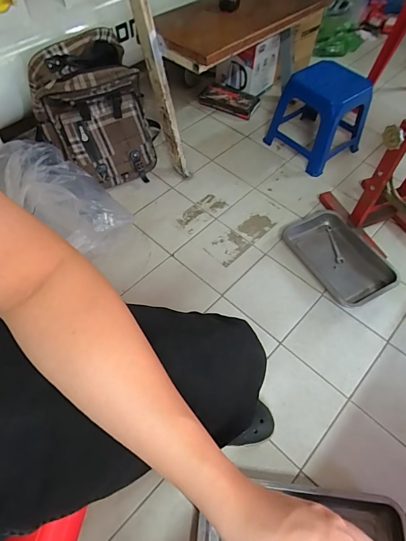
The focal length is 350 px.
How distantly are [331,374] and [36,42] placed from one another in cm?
114.2

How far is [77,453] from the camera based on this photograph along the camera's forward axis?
0.307 metres

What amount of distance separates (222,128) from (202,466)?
4.149ft

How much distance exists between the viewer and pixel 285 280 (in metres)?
0.979

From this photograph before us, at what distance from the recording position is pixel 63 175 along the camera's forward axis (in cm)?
94.9

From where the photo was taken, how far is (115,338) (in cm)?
27.4

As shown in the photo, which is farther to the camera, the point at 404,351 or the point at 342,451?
the point at 404,351

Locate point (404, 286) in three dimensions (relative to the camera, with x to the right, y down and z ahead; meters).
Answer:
(0.544, 0.044, 0.951)

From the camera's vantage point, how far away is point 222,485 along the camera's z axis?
0.252 m

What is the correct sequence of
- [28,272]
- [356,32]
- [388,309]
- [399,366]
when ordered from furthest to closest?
[356,32] > [388,309] > [399,366] > [28,272]

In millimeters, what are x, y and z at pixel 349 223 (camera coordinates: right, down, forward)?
(431, -140, 1038)

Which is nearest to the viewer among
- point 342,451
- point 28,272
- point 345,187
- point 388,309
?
point 28,272

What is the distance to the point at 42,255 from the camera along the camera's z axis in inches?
10.08

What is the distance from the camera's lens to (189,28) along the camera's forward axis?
35.60 inches

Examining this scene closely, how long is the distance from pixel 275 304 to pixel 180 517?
0.518m

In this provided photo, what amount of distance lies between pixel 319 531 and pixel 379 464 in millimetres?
618

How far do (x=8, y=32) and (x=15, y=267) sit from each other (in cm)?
94.7

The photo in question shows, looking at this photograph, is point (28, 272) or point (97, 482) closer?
point (28, 272)

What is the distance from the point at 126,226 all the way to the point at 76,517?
2.439 feet

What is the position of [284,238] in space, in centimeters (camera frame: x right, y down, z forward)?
(24.1, -9.5, 104.1)

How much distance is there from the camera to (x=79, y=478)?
317mm

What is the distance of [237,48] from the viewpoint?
36.10 inches

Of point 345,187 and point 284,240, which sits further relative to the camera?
point 345,187
